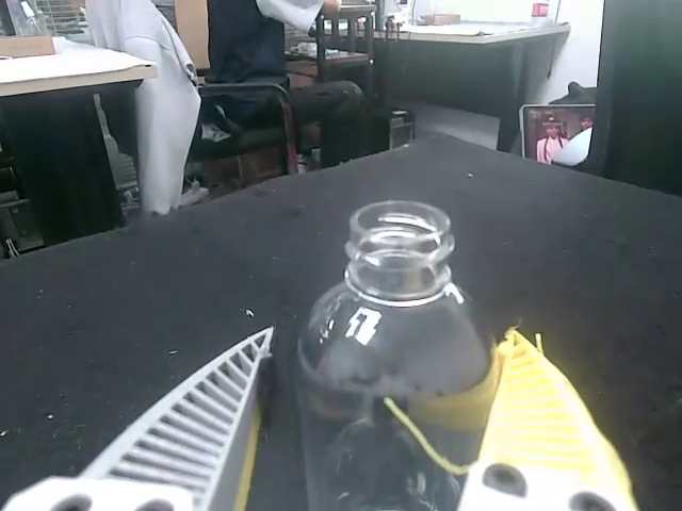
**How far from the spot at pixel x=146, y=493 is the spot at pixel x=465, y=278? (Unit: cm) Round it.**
~23 cm

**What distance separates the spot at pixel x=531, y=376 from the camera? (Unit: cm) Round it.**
~11 cm

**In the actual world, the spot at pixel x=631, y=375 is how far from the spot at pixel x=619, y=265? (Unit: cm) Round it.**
~10 cm

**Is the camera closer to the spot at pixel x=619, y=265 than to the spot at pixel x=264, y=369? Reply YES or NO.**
NO

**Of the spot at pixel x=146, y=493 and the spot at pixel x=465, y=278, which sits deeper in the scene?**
the spot at pixel x=465, y=278

